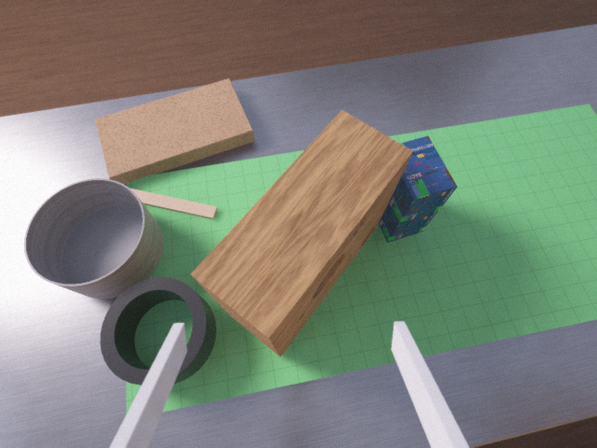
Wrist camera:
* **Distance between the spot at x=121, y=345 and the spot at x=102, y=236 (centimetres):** 14.7
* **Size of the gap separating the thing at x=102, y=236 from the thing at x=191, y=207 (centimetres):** 0.6
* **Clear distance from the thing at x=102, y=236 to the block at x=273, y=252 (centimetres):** 10.5
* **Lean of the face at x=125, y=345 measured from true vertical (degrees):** 0
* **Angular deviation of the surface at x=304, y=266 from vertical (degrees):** 90
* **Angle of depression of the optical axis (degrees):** 66
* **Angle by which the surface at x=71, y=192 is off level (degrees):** 89
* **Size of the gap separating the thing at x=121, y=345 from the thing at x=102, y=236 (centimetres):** 1.6
